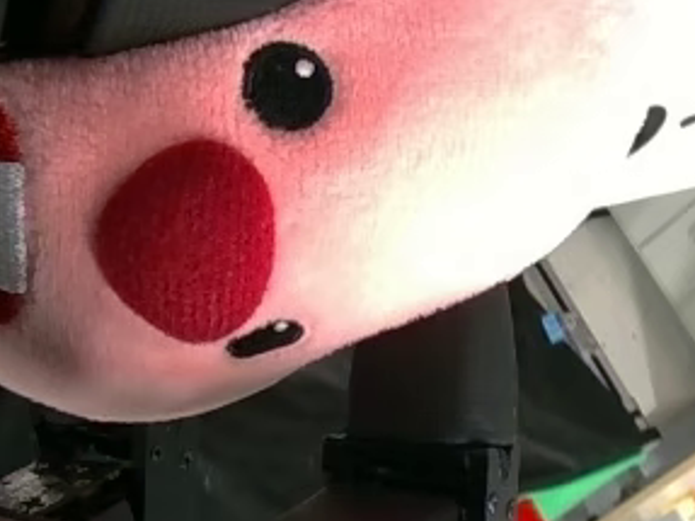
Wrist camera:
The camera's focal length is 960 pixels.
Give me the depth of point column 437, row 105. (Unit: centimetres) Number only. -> 10.0
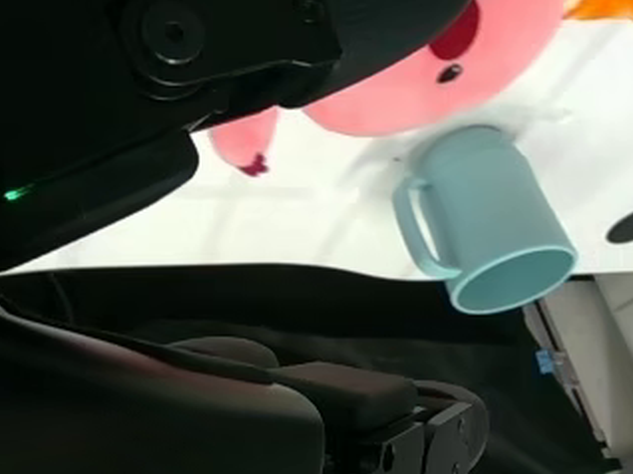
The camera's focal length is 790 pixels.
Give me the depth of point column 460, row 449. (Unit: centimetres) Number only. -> 14.1
